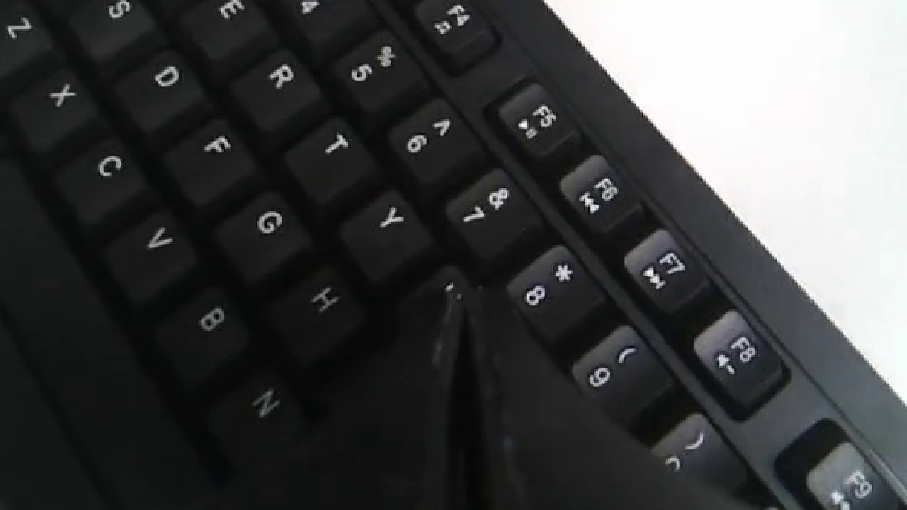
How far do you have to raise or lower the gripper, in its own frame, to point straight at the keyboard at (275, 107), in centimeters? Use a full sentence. The up/down move of the end effector in its own frame that lines it up with the keyboard at (275, 107) is 3.3 cm up.
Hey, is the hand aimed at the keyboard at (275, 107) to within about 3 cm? No
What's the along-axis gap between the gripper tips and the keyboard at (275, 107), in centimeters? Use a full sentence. The forward offset of the keyboard at (275, 107) from the gripper's fingertips along the gripper's pointing direction is 4.6 cm.
